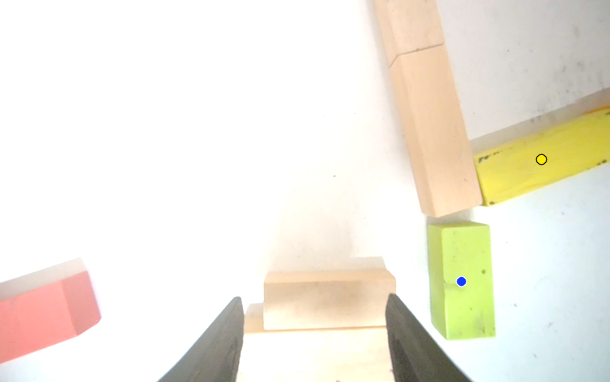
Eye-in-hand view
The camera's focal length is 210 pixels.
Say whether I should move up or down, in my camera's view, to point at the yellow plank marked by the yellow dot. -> up
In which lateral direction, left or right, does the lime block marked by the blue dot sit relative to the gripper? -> right
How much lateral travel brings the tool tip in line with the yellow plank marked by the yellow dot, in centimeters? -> right: 13.4 centimetres
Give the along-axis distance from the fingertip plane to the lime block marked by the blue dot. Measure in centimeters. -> 2.6 centimetres
